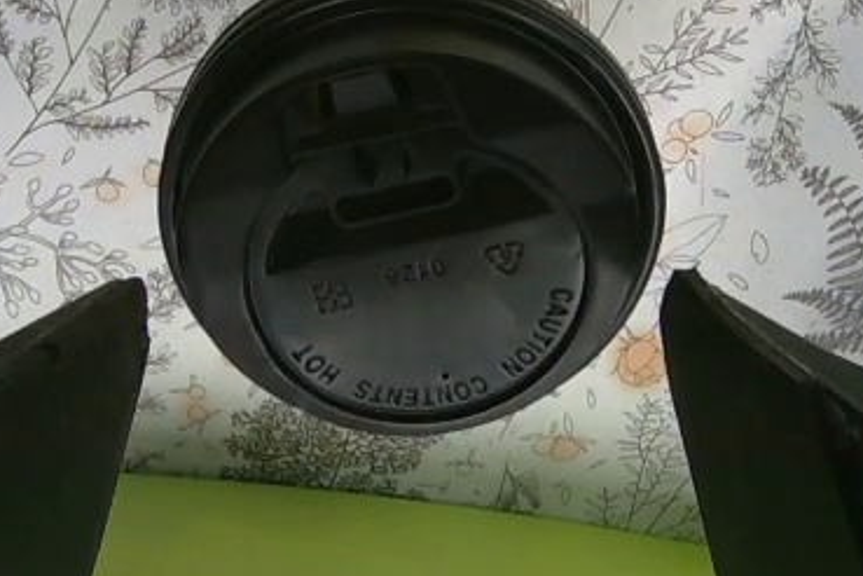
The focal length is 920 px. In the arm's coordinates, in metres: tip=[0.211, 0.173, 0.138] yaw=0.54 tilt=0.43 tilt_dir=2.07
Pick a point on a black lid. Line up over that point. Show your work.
Black lid: at (408, 197)
Where the gripper would land: (403, 286)
Error right in the image ≈ 0.001 m
Error up in the image ≈ 0.016 m
Image right, in the arm's axes = (cos(yaw), sin(yaw)) = (cos(0.54), sin(0.54)) = (0.858, 0.514)
Image up, in the arm's axes = (-sin(yaw), cos(yaw)) = (-0.514, 0.858)
Move = error right × image right + error up × image up = 0.001 × (0.858, 0.514) + 0.016 × (-0.514, 0.858) = (-0.007, 0.014) m
New position = tip + move = (0.211, 0.173) + (-0.007, 0.014) = (0.204, 0.187) m
Length of the move = √((-0.007)² + 0.014²) = 0.016 m
Lined up already (within 0.02 m)? 0.016 < 0.02, so yes
